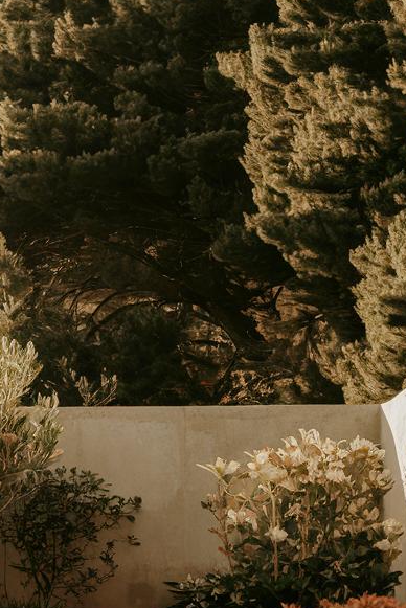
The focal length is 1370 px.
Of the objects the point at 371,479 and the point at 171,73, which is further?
the point at 171,73

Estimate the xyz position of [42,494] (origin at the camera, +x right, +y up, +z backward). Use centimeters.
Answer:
(-134, -159, -1132)

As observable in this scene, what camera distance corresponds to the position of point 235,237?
1808 centimetres

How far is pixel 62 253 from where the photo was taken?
66.8ft

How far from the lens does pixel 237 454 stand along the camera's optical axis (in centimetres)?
1188

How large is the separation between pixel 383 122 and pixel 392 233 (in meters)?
1.35

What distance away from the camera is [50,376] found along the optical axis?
1808cm

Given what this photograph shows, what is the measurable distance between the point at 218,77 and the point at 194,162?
1185 millimetres

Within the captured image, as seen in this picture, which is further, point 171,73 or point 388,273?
point 171,73

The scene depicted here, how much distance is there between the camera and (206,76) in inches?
736

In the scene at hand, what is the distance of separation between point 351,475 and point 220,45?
35.2 feet

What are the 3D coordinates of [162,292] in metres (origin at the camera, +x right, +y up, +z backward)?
(-0.59, 0.17, -20.13)

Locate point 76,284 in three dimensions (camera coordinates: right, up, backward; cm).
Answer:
(-187, 30, -2035)

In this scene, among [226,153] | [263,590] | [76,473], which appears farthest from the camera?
[226,153]

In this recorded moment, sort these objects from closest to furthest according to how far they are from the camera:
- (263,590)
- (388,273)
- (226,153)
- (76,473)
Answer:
(263,590), (76,473), (388,273), (226,153)

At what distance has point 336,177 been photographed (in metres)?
16.5

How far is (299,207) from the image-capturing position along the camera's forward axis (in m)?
16.8

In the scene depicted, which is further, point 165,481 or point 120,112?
point 120,112

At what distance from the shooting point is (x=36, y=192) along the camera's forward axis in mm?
18758

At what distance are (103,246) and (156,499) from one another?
8.79m

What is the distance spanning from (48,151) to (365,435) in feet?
27.6

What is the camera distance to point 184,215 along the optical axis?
1952 centimetres

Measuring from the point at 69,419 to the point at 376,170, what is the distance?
6032 mm
